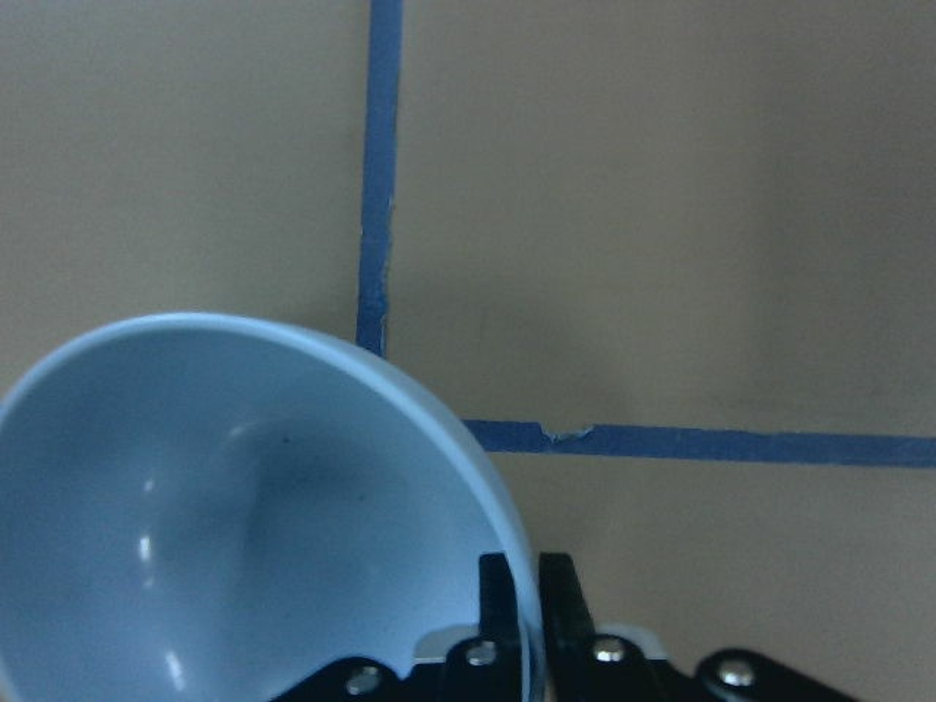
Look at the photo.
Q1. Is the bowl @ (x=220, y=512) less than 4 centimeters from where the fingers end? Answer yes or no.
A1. no

